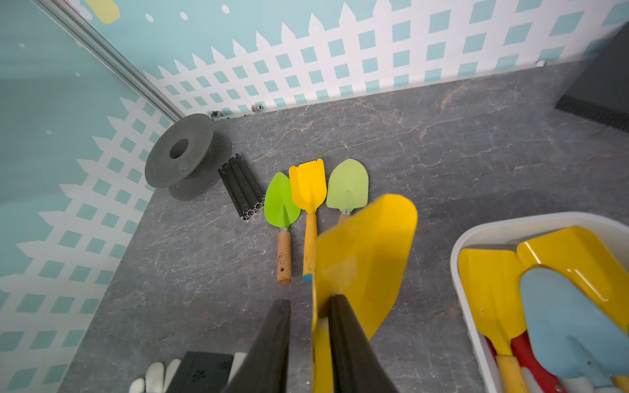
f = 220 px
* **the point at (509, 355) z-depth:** 22.6 cm
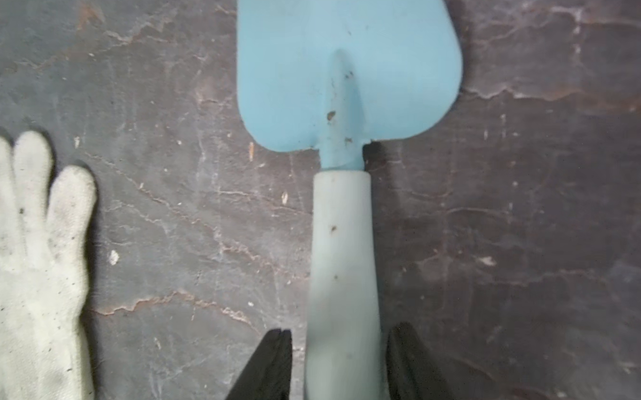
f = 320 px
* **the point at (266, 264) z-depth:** 12.2 cm
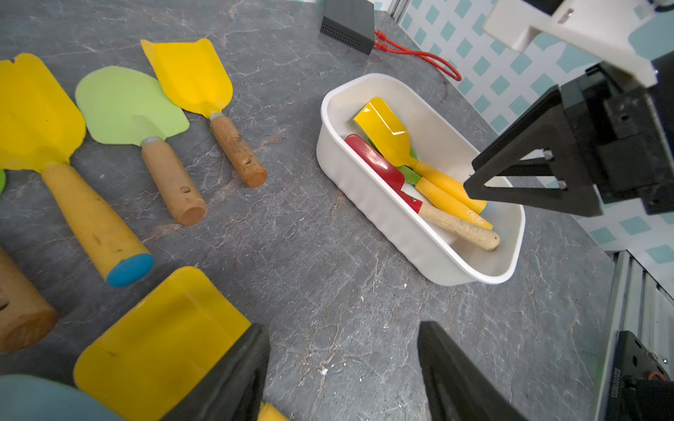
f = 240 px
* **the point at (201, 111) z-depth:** 24.7 cm
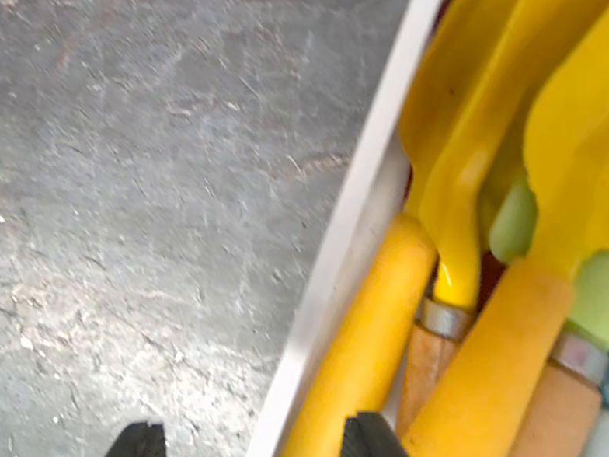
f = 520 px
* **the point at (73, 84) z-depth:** 19.1 cm
